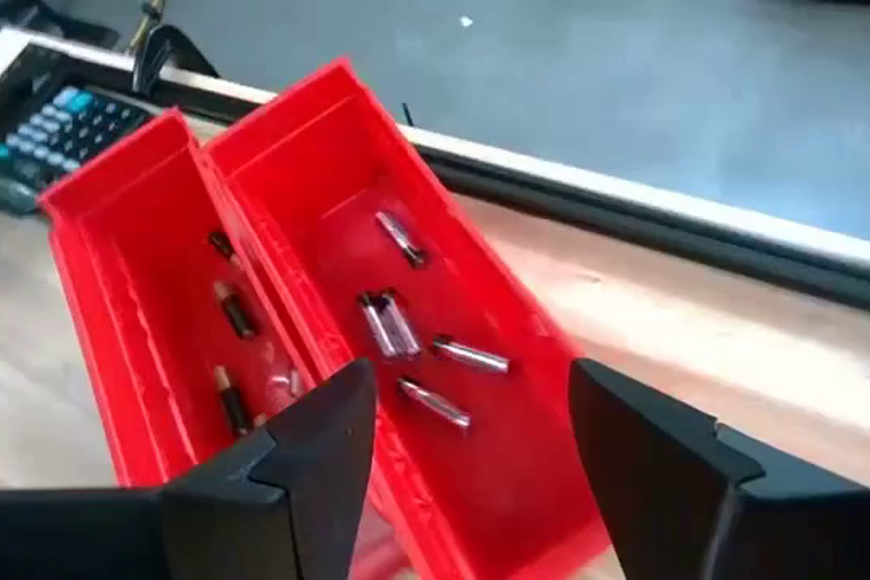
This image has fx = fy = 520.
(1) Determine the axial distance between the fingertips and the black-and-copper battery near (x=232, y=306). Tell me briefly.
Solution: Looks like 9.6 inches.
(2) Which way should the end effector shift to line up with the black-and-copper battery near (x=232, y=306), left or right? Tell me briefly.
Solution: From what I can see, left.
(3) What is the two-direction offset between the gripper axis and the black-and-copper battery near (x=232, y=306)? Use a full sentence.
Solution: It's 6.0 inches left and 3.4 inches down in the gripper's frame.
